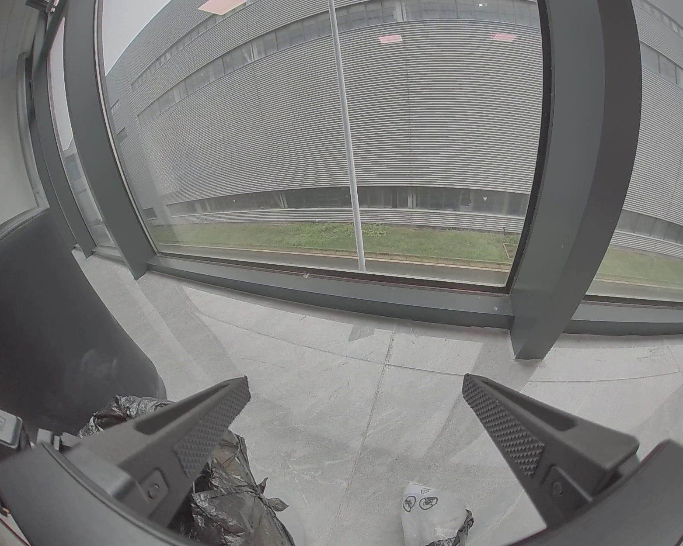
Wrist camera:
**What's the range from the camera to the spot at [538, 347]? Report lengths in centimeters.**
32.1 cm

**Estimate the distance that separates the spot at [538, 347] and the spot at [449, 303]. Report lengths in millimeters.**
197 mm

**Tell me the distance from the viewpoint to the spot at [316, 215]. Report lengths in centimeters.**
52.3 cm

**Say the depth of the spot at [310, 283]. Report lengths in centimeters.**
57.7 cm

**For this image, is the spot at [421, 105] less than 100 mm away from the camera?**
no

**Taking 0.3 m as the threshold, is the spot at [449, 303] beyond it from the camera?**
yes

